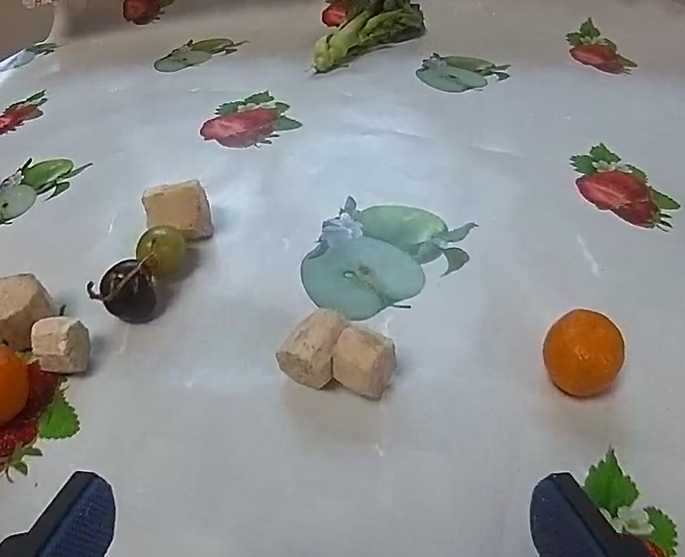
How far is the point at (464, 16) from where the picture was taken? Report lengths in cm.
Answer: 53cm
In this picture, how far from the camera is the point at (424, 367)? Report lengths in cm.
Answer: 23cm
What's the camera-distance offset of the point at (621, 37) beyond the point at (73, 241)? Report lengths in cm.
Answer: 20cm
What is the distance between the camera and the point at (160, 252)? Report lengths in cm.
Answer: 26cm
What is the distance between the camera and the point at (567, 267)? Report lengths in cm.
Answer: 27cm
